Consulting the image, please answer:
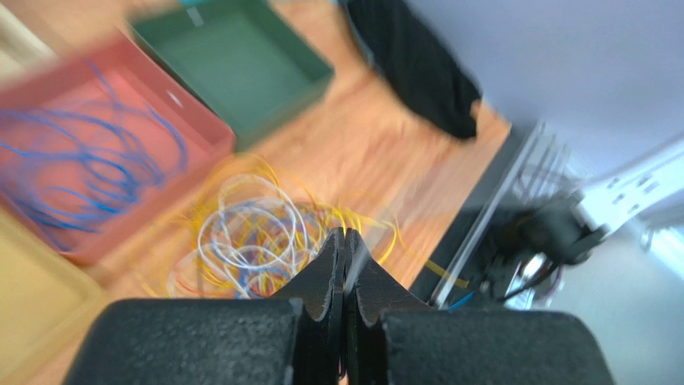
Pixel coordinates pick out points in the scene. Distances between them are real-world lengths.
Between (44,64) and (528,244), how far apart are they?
2.000 ft

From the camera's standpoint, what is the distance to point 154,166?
416 millimetres

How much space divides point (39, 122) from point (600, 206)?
0.650m

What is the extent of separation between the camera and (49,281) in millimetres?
337

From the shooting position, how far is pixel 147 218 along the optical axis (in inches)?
14.65

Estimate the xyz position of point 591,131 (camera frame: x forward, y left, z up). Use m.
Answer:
(0.636, -0.454, 0.119)

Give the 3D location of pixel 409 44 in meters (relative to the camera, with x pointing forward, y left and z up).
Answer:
(0.593, -0.108, 0.260)

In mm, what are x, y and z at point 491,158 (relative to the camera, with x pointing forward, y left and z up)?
(625, -261, 68)

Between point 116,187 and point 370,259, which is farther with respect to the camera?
point 116,187

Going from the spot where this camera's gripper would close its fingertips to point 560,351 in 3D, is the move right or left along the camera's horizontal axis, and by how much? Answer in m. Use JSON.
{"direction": "right", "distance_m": 0.020}

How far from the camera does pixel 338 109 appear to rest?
55.1 centimetres

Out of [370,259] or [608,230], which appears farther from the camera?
[608,230]

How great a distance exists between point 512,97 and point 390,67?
279 mm

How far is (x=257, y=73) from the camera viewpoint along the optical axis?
524 millimetres

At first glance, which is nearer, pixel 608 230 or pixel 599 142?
pixel 608 230

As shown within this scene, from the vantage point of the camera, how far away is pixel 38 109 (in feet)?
1.255

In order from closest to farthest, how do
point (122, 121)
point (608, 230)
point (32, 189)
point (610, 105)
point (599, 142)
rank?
point (32, 189) → point (608, 230) → point (122, 121) → point (610, 105) → point (599, 142)

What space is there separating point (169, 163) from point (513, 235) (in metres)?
0.468

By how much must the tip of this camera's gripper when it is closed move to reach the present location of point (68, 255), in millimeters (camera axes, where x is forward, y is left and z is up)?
(157, 248, -34)

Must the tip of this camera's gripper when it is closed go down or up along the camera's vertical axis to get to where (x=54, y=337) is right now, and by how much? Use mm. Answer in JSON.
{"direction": "down", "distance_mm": 99}

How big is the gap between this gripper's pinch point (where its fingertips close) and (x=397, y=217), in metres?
0.364

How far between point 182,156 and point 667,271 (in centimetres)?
87.7

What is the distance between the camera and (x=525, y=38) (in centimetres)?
60.5

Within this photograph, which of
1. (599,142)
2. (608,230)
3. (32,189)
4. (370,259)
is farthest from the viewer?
(599,142)

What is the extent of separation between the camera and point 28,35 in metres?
0.375

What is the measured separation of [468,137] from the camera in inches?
23.61

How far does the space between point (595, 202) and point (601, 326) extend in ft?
0.920
